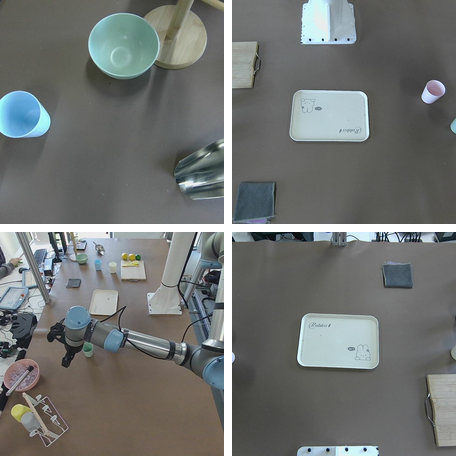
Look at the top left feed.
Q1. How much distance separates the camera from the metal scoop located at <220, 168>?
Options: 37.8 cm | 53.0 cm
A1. 37.8 cm

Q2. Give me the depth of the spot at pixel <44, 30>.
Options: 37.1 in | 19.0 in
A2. 19.0 in

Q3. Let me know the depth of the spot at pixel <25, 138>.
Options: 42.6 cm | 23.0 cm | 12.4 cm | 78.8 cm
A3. 42.6 cm

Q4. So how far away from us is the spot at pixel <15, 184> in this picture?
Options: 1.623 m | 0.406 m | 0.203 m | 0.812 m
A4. 0.406 m

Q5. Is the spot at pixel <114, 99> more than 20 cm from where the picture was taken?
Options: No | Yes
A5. Yes

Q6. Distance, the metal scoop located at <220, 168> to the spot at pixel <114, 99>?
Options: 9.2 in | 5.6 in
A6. 9.2 in

